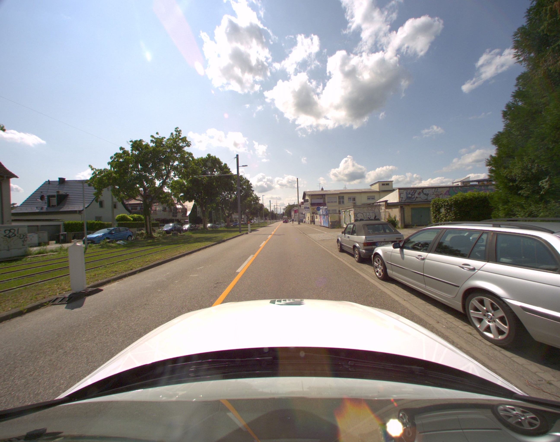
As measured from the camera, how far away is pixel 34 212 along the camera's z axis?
95.8 feet

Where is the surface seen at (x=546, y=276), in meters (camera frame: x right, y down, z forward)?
(2.59, 0.55, 2.06)

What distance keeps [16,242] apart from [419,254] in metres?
17.8

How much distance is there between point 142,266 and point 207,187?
1250 inches

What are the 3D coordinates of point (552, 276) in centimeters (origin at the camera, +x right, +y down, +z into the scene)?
(259, 54, 203)

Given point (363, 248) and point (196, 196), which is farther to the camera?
point (196, 196)

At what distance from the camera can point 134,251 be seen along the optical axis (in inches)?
526

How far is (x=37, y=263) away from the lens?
9.94m

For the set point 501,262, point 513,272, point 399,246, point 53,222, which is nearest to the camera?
point 513,272

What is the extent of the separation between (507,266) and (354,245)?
5.36 m

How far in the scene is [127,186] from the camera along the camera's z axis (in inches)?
727

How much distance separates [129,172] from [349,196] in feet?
147

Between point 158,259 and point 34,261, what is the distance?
7.27 metres

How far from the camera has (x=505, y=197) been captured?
8.63m

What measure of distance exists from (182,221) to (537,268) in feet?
226

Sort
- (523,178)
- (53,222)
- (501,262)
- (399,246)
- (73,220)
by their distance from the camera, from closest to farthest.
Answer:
1. (501,262)
2. (399,246)
3. (523,178)
4. (53,222)
5. (73,220)

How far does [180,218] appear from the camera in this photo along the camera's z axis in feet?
184

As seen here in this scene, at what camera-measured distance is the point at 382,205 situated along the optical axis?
24831mm

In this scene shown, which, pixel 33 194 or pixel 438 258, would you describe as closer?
pixel 438 258

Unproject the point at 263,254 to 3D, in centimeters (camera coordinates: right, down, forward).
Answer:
(-87, 151, 908)

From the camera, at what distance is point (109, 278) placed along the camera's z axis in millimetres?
6206

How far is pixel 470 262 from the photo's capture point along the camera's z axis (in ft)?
9.24

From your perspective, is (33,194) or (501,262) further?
(33,194)
